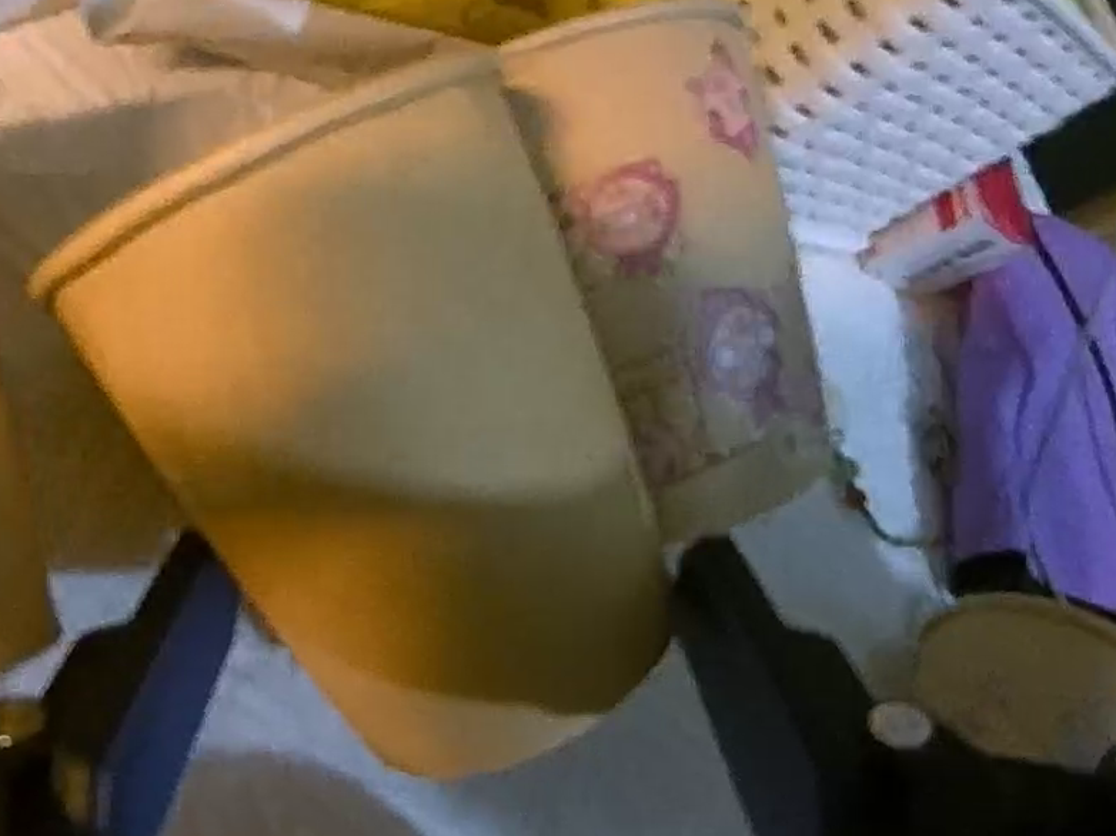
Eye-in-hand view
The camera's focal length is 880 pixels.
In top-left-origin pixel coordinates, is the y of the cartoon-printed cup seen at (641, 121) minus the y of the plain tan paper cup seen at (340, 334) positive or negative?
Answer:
negative
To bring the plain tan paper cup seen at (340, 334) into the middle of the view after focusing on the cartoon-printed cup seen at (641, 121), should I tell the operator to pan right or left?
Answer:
left
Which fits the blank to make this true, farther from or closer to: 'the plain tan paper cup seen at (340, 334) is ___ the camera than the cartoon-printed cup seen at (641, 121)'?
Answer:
closer to
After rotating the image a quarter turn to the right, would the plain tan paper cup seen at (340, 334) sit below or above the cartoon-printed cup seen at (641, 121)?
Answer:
above
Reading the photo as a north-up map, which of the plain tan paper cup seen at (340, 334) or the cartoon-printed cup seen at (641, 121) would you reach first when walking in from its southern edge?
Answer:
the plain tan paper cup
